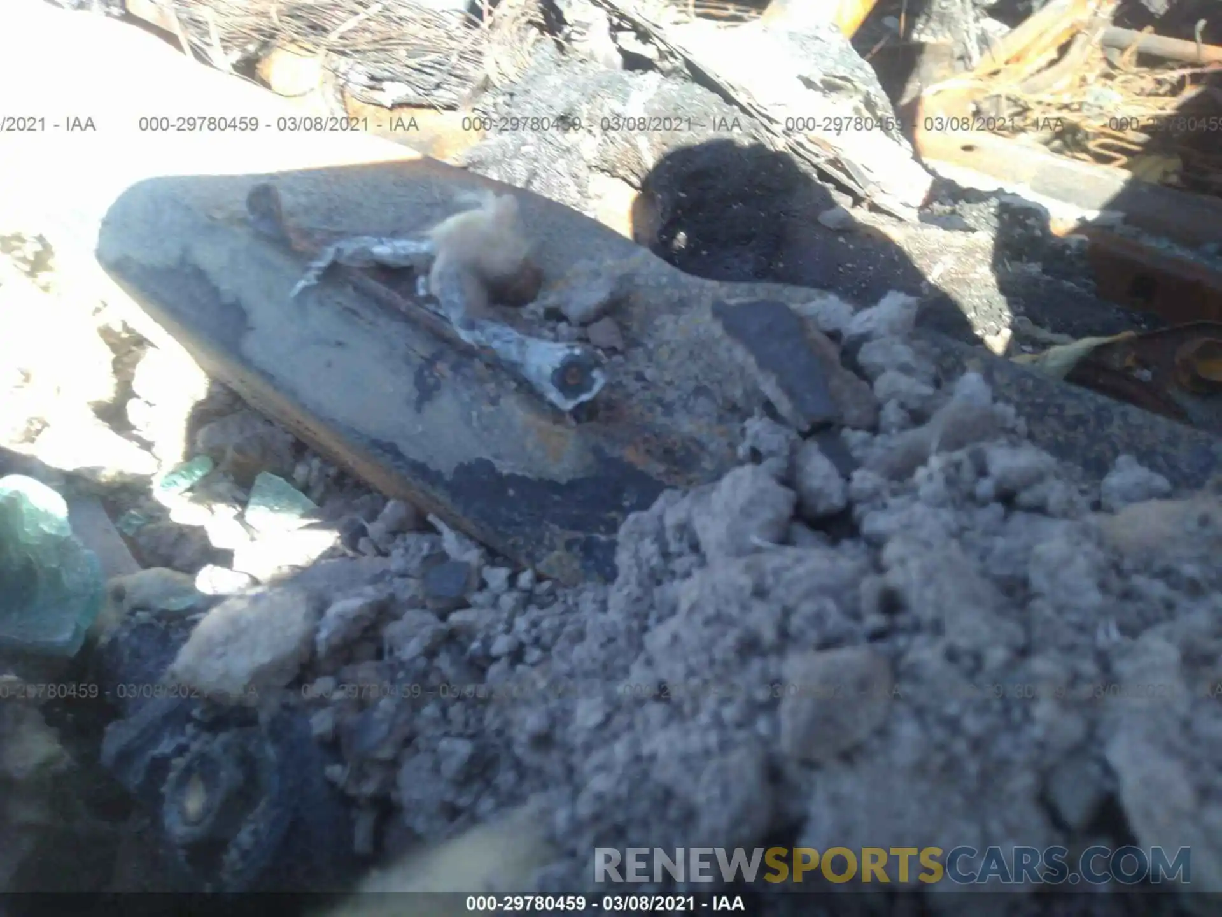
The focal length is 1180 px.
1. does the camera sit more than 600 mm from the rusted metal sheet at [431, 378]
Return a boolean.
false
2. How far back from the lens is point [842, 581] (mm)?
328 mm
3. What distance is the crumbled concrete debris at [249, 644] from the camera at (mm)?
367 mm
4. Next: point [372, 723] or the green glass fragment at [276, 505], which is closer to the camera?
point [372, 723]
